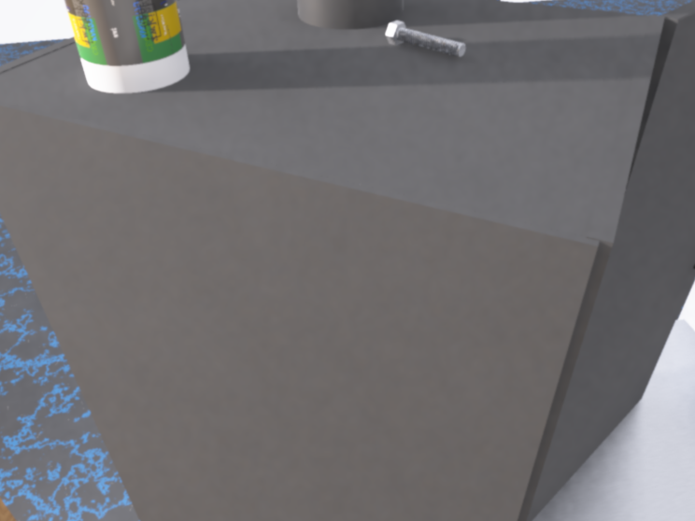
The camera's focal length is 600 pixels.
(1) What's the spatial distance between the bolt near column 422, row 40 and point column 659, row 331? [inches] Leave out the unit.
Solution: 26.7
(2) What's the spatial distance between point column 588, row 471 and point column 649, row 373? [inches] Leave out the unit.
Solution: 7.3
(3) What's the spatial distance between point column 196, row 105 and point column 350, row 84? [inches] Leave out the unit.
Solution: 3.3
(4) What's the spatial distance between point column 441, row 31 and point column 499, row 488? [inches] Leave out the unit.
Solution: 11.2
